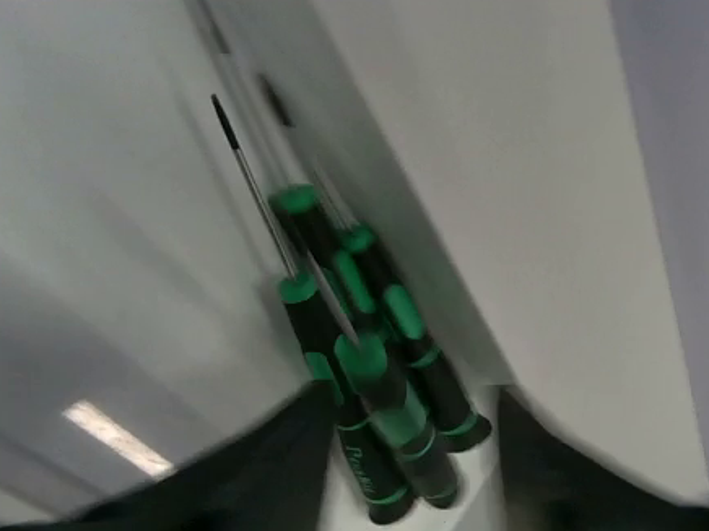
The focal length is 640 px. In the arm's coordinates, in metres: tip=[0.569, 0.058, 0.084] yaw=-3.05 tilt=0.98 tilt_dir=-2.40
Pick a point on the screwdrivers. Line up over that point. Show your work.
Screwdrivers: at (369, 405)
Going straight down, the gripper lands at: (345, 368)
Gap right in the image ~ 0.005 m
Gap up in the image ~ -0.011 m
Image right, in the arm's axes = (cos(yaw), sin(yaw)) = (cos(-3.05), sin(-3.05)) = (-0.996, -0.091)
Image up, in the arm's axes = (-sin(yaw), cos(yaw)) = (0.091, -0.996)
Move = gap right * image right + gap up * image up = 0.005 * (-0.996, -0.091) + (-0.011) * (0.091, -0.996) = (-0.006, 0.011) m
Goal = tip + move = (0.569, 0.058) + (-0.006, 0.011) = (0.563, 0.069) m
Length of the move = sqrt((-0.006)**2 + 0.011**2) = 0.013 m
Lined up before the move (within 0.02 m)? 0.013 < 0.02, so yes
